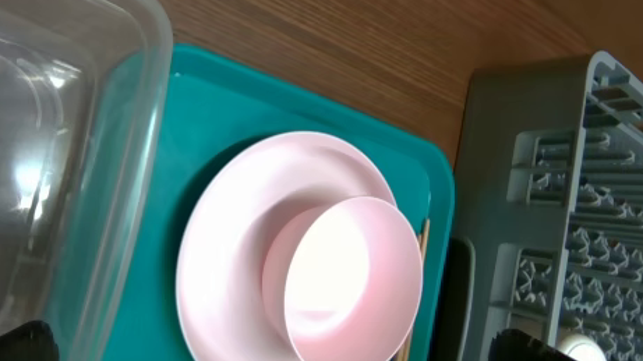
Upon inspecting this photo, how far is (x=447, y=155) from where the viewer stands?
433 millimetres

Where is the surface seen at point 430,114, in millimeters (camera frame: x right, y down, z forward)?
(96, -58, 418)

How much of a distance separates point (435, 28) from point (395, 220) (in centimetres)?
19.6

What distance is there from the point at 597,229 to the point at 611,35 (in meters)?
0.234

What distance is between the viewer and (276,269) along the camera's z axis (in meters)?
0.296

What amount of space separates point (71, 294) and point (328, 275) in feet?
0.588

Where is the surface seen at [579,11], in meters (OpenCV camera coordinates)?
(0.290, -0.191, 0.545)

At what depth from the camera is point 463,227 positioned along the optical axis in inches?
16.41

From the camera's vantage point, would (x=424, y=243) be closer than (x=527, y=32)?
Yes

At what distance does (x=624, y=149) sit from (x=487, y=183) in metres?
0.232

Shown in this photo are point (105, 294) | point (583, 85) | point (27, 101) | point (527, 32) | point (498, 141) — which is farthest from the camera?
point (527, 32)

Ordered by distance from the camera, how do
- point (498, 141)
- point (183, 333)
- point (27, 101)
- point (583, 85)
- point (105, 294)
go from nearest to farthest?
1. point (105, 294)
2. point (27, 101)
3. point (183, 333)
4. point (583, 85)
5. point (498, 141)

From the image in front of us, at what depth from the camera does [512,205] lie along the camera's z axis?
1.292 feet

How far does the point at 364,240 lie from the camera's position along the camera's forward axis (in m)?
0.347

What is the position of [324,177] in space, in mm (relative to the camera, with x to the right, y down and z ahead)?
(1, -2, 329)

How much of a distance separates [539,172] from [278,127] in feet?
0.712

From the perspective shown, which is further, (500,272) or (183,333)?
(500,272)

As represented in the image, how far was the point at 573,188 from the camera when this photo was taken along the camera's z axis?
36.5 cm

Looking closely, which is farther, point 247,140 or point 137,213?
point 247,140

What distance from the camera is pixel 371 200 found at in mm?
306

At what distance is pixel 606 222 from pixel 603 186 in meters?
0.059

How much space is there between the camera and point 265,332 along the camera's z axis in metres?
0.305

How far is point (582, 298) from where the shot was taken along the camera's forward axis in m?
0.538
